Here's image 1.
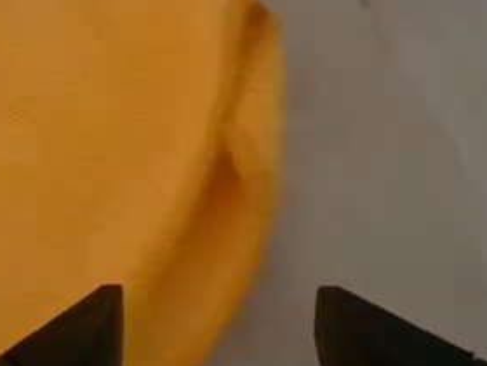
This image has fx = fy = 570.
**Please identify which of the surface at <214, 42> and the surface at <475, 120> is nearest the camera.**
surface at <214, 42>

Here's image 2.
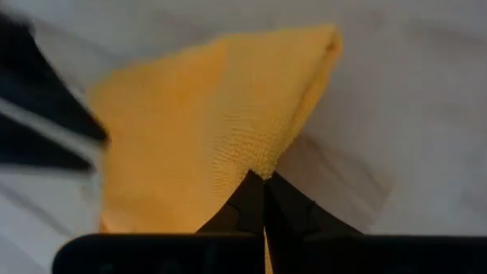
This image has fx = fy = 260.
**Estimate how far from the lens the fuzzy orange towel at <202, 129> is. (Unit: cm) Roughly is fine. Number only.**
18

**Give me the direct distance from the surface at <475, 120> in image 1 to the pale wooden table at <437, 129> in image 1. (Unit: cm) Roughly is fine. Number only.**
1

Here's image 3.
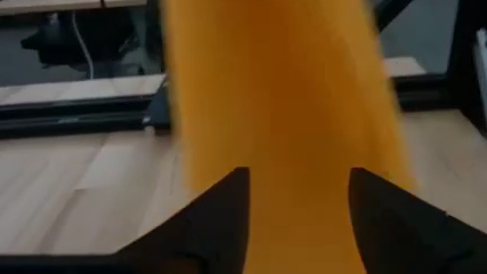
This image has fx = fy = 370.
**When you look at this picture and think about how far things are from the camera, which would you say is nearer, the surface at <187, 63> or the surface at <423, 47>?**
surface at <187, 63>

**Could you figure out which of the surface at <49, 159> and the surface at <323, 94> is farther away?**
surface at <49, 159>

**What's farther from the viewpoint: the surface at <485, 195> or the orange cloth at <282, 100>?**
surface at <485, 195>

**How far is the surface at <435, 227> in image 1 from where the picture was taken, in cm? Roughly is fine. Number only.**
16

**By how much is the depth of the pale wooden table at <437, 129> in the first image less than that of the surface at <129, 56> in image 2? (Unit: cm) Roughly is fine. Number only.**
6

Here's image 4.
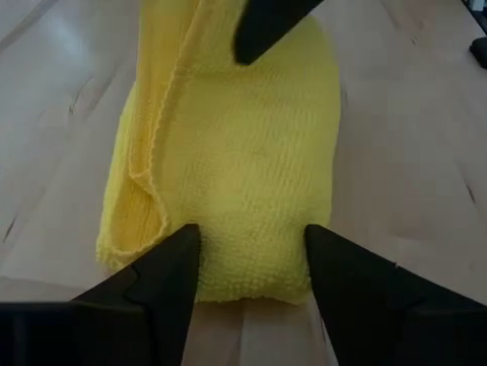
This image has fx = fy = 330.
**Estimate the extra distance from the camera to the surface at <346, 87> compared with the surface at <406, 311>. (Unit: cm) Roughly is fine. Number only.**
14

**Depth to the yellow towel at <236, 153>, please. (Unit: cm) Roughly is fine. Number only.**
11

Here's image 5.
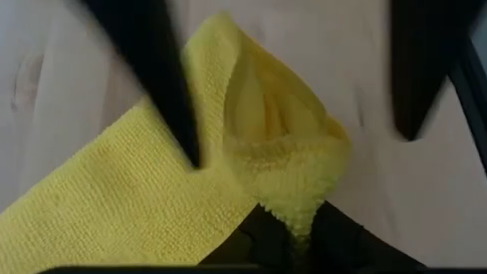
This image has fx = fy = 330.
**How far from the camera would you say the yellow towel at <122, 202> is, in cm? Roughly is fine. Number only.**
15

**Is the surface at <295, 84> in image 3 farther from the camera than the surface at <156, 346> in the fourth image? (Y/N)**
Y

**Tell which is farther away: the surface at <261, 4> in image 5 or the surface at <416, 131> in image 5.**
surface at <261, 4> in image 5

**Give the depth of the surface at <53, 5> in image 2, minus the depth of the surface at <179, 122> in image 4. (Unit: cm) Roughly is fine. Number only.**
13

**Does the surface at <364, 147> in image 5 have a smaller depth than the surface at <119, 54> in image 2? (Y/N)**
Y

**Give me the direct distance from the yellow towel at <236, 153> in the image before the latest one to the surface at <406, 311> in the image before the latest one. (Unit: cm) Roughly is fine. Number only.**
7

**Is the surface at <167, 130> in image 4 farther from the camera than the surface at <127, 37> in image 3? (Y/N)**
N

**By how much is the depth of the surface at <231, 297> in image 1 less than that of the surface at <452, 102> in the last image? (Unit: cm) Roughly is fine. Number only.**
4

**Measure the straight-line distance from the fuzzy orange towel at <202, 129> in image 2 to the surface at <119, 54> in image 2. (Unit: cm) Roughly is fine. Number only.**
11

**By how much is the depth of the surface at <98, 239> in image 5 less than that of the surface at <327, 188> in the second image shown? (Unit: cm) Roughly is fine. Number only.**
4

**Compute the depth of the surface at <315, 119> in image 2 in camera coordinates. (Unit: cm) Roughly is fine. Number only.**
18

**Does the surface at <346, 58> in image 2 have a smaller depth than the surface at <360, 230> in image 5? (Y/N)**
N

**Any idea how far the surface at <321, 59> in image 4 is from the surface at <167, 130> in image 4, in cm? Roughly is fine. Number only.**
7

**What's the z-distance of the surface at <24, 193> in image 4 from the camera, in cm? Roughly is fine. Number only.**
14

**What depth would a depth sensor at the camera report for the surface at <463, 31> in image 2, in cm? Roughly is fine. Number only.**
15

